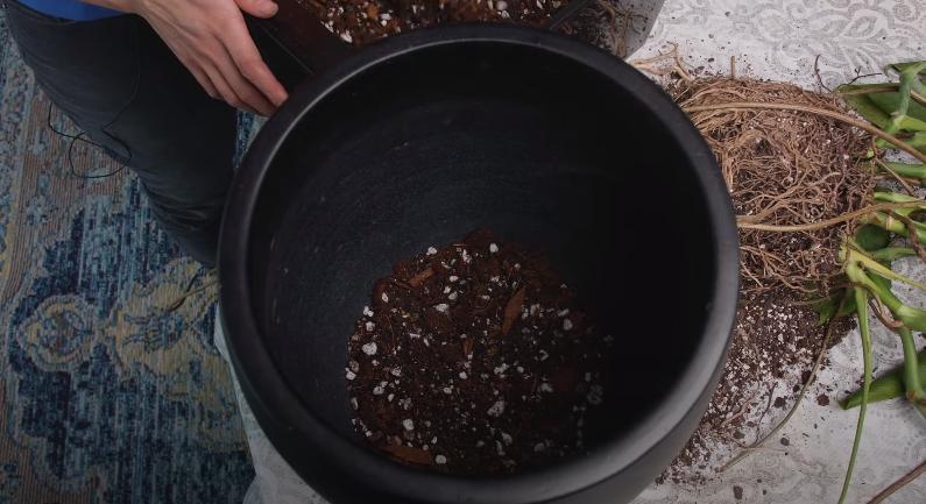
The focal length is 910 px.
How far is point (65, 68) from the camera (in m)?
0.914
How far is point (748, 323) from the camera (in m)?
0.870
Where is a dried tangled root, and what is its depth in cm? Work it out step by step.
Pixel: (782, 176)
Edge pixels: (747, 80), (824, 288)
Apparent span = sqrt((824 - 747)**2 + (288 - 80)**2) = 222 px
Real span ~ 21.0 cm
Depth = focal length * real span / apparent span = 910 * 21.0 / 222 = 86.1 cm
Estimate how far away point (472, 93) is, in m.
0.721
